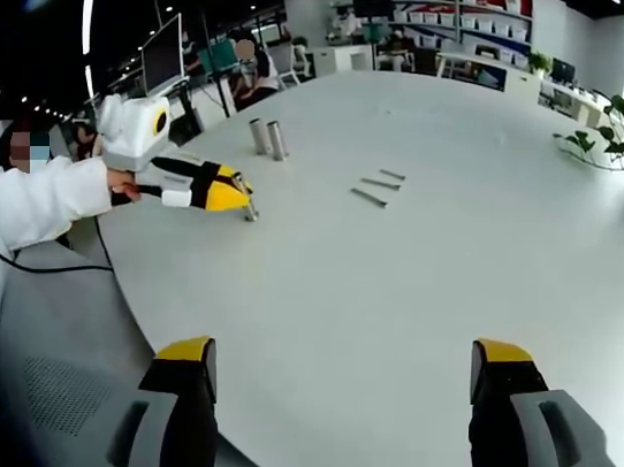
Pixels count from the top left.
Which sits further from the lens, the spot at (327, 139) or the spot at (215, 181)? spot at (327, 139)
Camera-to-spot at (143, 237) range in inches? 12.7
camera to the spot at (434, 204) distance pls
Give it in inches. 10.0
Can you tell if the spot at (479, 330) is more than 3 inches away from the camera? Yes
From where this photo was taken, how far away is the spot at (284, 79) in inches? 89.2
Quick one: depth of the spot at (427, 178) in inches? 11.4
